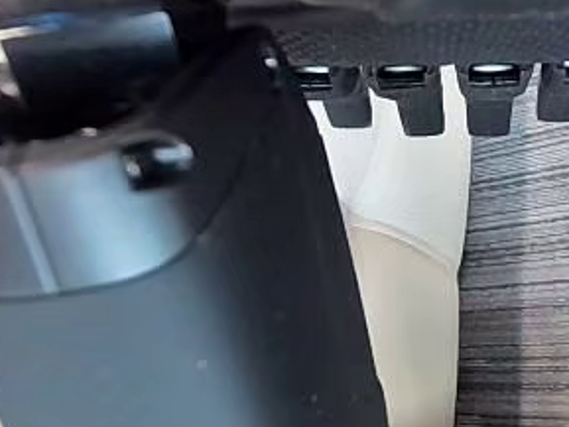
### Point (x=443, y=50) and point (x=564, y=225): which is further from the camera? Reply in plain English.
Point (x=564, y=225), it's more distant.

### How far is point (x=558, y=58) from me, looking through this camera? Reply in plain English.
0.076m.

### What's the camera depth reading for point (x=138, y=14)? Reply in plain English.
The camera is 0.056m from point (x=138, y=14).

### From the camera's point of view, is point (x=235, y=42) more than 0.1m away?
No.

